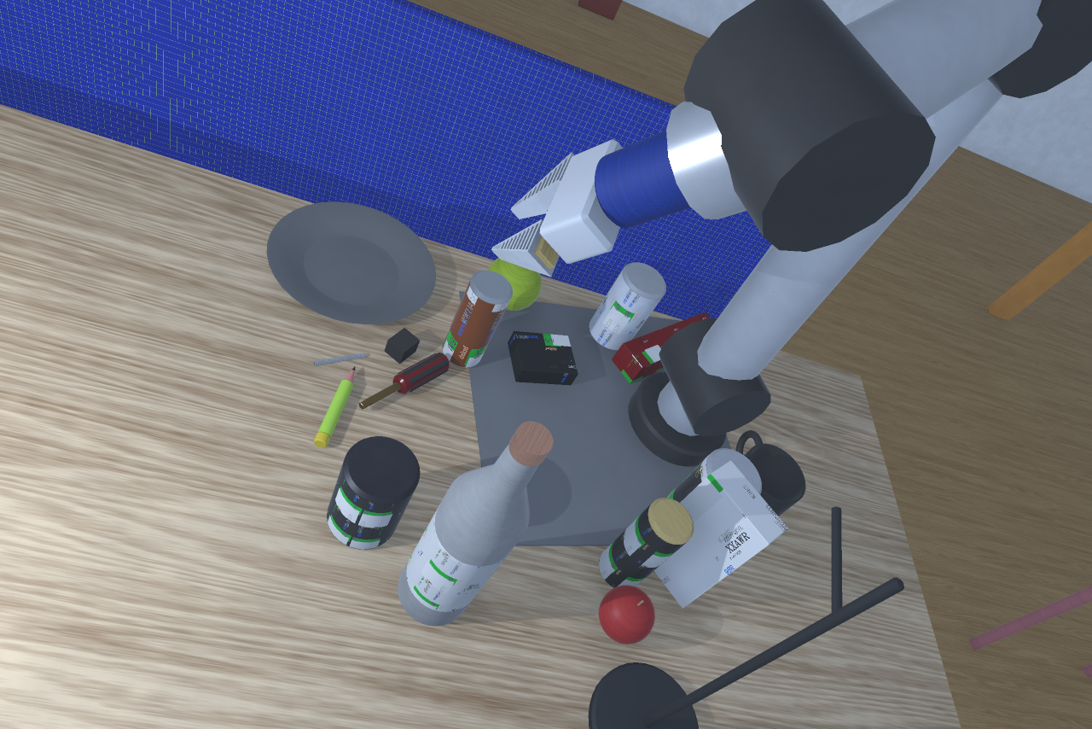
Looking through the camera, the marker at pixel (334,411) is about 85.8 cm away.
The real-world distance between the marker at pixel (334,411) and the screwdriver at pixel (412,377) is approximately 10.2 cm.
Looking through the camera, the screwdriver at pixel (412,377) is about 91.3 cm away.
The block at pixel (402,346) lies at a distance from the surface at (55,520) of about 39.9 cm.
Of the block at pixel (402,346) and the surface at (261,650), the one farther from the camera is the block at pixel (402,346).
